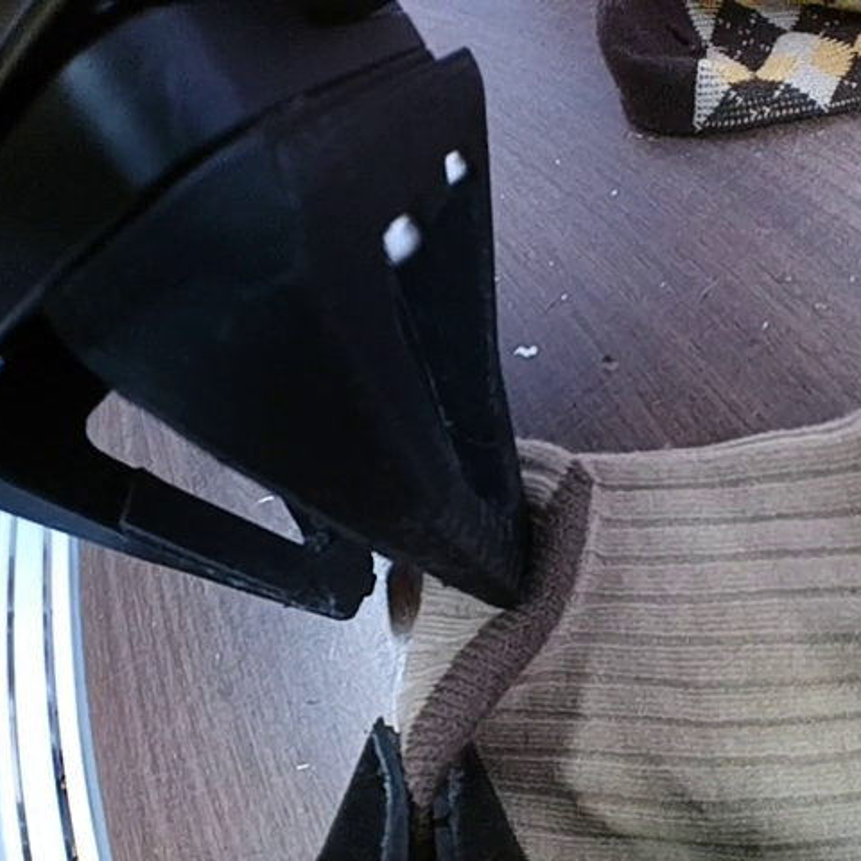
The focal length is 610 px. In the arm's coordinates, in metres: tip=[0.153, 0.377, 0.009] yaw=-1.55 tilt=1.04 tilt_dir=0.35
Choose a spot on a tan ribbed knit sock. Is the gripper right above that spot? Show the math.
Tan ribbed knit sock: at (732, 668)
Where the gripper would land: (429, 752)
Error right in the picture ≈ 0.051 m
Error up in the picture ≈ 0.008 m
Picture right, in the arm's axes = (cos(yaw), sin(yaw)) = (cos(-1.55), sin(-1.55)) = (0.021, -1.000)
Picture up, in the arm's axes = (-sin(yaw), cos(yaw)) = (1.000, 0.021)
Move = error right * picture right + error up * picture up = 0.051 * (0.021, -1.000) + 0.008 * (1.000, 0.021) = (0.009, -0.051) m
Target = tip + move = (0.153, 0.377) + (0.009, -0.051) = (0.162, 0.326) m
Distance to move = sqrt(0.009^2 + (-0.051)^2) = 0.052 m
Lined up (within 0.02 m)? 0.052 >= 0.02, so no
